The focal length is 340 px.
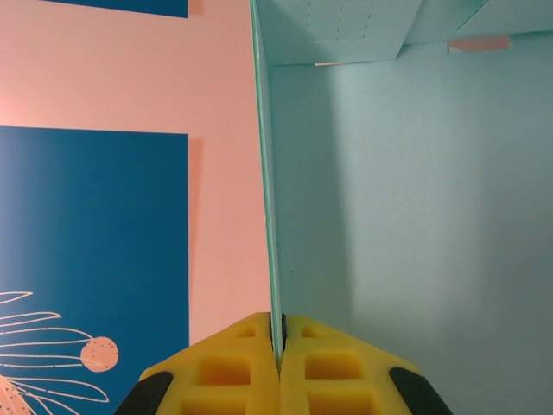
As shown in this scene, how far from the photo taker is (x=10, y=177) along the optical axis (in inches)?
12.85

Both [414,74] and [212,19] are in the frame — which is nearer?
[414,74]

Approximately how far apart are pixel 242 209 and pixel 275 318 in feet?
0.97

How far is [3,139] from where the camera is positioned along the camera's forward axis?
32.5 cm

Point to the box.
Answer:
[272,213]

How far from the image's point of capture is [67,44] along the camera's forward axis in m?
0.34

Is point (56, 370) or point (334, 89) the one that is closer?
point (334, 89)

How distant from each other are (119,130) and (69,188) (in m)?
0.08

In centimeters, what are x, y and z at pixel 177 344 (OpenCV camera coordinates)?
(-10.7, 14.7, 36.2)

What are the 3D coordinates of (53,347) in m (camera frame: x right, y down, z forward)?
(-0.224, 0.141, 0.336)

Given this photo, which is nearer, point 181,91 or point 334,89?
point 334,89

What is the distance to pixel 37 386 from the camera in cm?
33.3

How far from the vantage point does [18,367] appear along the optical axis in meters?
0.33

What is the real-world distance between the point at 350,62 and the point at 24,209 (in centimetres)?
34.9

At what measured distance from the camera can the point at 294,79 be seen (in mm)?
120

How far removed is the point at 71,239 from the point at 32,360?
0.12 m

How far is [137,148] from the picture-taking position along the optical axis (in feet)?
1.16

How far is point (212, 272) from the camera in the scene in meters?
0.37
